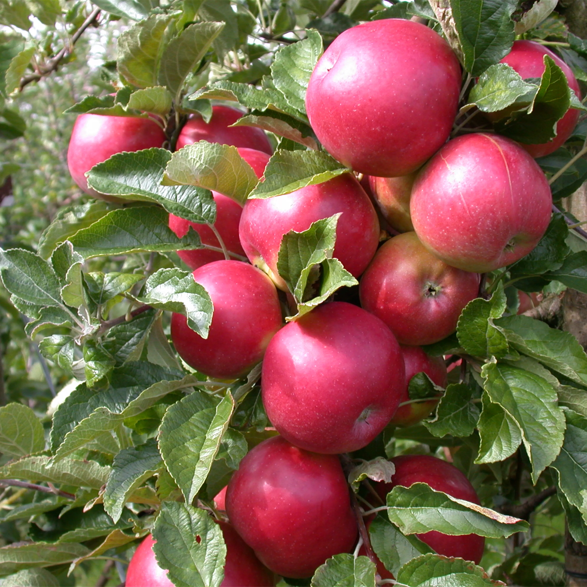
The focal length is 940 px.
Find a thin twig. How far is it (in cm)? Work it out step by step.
Position in the image: (61, 53)
Opposite edges: (21, 90), (99, 9)
Span in the image = sqrt((99 - 21)^2 + (90 - 9)^2) = 112 px
Real span: about 9.5 cm
Depth = focal length * real span / span in the image = 940 * 9.5 / 112 = 79.7 cm
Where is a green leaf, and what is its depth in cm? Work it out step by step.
Position in the image: (445, 513)
Opposite edges: (388, 503), (526, 529)
Span in the image = sqrt((526 - 388)^2 + (529 - 503)^2) = 140 px
Real span: about 7.1 cm
Depth = focal length * real span / span in the image = 940 * 7.1 / 140 = 47.7 cm
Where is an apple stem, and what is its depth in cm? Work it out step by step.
Position in the image: (220, 241)
Opposite edges: (211, 224), (229, 260)
Span in the image = sqrt((229 - 211)^2 + (260 - 224)^2) = 40 px
Real span: about 2.4 cm
Depth = focal length * real span / span in the image = 940 * 2.4 / 40 = 56.4 cm
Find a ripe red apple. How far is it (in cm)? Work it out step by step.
Position in the image: (384, 96)
Opposite edges: (342, 162), (428, 28)
Span in the image = sqrt((428 - 342)^2 + (162 - 28)^2) = 159 px
Real span: about 8.1 cm
Depth = focal length * real span / span in the image = 940 * 8.1 / 159 = 47.9 cm
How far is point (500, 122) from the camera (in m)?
0.493
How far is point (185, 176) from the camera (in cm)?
52.1
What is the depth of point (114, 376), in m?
0.529
